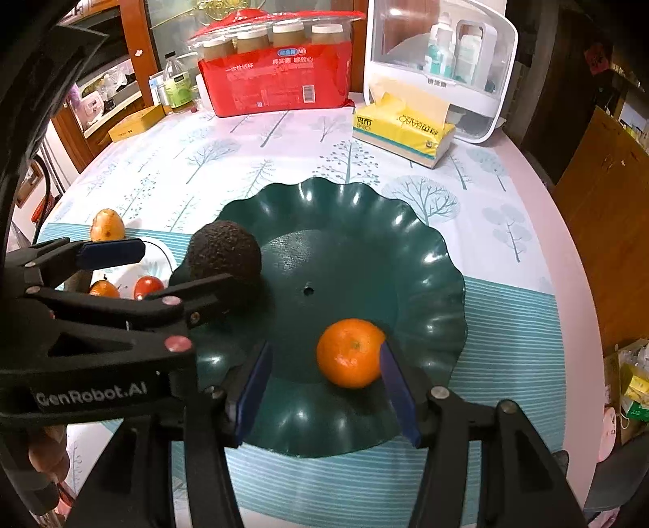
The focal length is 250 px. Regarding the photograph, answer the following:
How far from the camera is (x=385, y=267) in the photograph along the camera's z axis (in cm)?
20.8

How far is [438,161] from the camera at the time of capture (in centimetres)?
31.3

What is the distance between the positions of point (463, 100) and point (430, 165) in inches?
6.26

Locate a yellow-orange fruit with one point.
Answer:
(106,226)

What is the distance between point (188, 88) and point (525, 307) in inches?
32.64

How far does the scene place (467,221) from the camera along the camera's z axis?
0.822 ft

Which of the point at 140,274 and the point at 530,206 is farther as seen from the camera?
the point at 530,206

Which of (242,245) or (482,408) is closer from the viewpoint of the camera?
(482,408)

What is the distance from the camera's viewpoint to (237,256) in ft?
0.529

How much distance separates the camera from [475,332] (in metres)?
0.185

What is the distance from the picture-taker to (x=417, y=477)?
12.8 centimetres

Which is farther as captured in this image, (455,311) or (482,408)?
(455,311)

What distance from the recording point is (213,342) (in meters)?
0.174

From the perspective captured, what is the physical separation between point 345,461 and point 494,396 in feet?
0.430

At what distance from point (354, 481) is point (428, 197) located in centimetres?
29.7

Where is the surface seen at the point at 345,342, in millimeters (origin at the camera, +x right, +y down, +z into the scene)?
(12, 38, 146)

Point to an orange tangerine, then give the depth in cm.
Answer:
(349,351), 14.2 cm

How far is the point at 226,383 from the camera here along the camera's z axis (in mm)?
83

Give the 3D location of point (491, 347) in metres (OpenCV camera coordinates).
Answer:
(0.146, 0.060, 0.176)

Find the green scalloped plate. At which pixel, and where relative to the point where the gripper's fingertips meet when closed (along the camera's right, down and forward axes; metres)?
(426, 260), offset (0.084, -0.052, 0.069)

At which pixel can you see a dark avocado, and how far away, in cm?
(225, 256), 15.7 cm
